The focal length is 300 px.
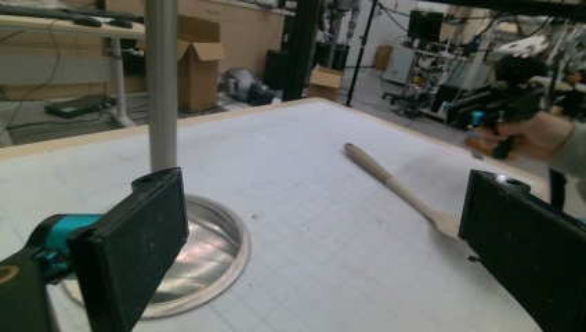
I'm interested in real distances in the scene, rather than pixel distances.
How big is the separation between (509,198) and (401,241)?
10.61 inches

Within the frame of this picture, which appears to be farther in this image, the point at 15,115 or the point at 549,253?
the point at 15,115

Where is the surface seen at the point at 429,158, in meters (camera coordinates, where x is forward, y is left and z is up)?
(0.567, -0.258, 0.015)

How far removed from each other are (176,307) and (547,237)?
21.9cm

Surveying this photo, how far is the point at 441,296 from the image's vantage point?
266mm

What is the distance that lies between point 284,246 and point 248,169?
14.9cm

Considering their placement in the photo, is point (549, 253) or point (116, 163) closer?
point (549, 253)

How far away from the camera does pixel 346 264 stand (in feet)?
0.917

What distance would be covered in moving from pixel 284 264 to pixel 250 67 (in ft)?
10.138

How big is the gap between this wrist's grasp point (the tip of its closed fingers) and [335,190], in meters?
0.291

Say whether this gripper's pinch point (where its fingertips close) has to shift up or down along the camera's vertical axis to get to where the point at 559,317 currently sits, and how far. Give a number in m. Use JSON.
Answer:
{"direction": "down", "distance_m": 0.023}

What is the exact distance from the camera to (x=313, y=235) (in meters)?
0.308

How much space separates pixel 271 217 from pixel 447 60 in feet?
12.922

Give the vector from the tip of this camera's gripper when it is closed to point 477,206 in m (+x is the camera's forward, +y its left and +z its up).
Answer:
(-0.026, -0.045, -0.005)

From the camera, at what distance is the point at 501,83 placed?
1.351 ft

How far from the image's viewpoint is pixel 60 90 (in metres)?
1.907

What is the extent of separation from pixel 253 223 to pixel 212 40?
218.9cm

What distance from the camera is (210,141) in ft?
1.524

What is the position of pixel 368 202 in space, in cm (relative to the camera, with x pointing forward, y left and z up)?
(38.6, -9.7, -4.7)

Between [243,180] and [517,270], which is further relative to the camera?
[243,180]

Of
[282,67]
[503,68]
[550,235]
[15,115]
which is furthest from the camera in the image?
[282,67]

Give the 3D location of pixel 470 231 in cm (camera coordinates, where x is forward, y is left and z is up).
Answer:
(9.1, -5.4, -2.0)

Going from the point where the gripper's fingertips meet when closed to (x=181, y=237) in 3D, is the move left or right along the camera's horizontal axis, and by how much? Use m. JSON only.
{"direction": "left", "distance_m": 0.043}

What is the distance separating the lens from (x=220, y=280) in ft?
0.783

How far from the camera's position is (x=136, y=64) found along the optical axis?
2234mm

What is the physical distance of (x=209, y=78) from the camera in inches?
86.91

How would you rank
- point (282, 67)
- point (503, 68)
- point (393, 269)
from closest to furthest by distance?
point (393, 269) < point (503, 68) < point (282, 67)
